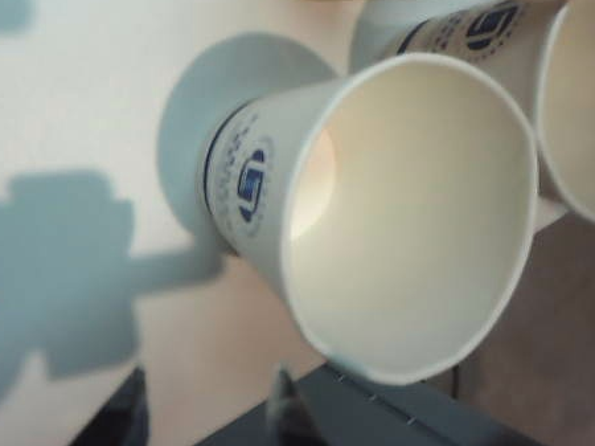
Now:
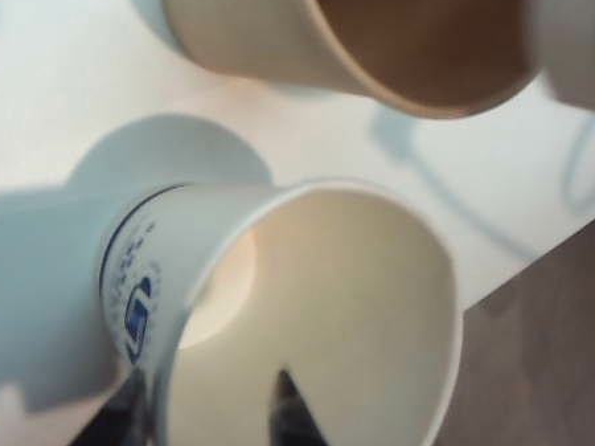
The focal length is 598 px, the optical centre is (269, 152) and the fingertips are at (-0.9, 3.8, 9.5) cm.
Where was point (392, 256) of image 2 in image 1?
[469, 141]
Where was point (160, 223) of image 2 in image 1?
[263, 113]
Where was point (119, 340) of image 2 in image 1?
[230, 213]
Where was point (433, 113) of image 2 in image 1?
out of view
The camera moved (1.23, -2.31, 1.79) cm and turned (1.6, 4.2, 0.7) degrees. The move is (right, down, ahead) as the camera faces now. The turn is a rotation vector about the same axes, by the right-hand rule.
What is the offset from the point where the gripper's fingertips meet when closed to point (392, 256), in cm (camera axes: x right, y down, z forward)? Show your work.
Same point in image 1: (469, 141)
Lens distortion: small
With the camera's turn undone = (469, 141) rotated by (-1.6, -4.2, -0.7) degrees = (421, 156)
Disparity in y = 156 - 256 = -100 px
Pixels from centre = 156 - 152 = 4 px
Depth = (focal length * move down - pixels from centre * move ahead) / disparity = (598 * (-2.31) - 4 * 1.79) / (-100) = (-1381.38 - 7.16) / (-100) = -1388.54 / (-100) = 13.9 cm
Right of the camera = (x - centre x) * depth / focal length = (392 - 269) * 13.9 / 598 = 2.9 cm
Down from the camera = (y - centre y) * depth / focal length = (256 - 152) * 13.9 / 598 = 2.4 cm
From the fingertips = (right, down, depth) - fingertips = (2.9, 2.4, 13.9) - (-0.9, 3.8, 9.5) = (3.8, -1.4, 4.4) cm
Between the fingers? no
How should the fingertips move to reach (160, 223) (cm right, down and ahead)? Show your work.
Same point in image 1: (263, 113)
Lens distortion: small
With the camera's turn undone = (263, 113) rotated by (-1.6, -4.2, -0.7) degrees = (219, 130)
Disparity in y = 130 - 223 = -93 px
Pixels from centre = 130 - 152 = -22 px
Depth = (focal length * move down - pixels from centre * move ahead) / disparity = (598 * (-2.31) - (-22) * 1.79) / (-93) = (-1381.38 - (-39.38)) / (-93) = -1342 / (-93) = 14.4 cm
Right of the camera = (x - centre x) * depth / focal length = (160 - 269) * 14.4 / 598 = -2.6 cm
Down from the camera = (y - centre y) * depth / focal length = (223 - 152) * 14.4 / 598 = 1.7 cm
From the fingertips = (right, down, depth) - fingertips = (-2.6, 1.7, 14.4) - (-0.9, 3.8, 9.5) = (-1.7, -2.1, 4.9) cm
Between the fingers? no
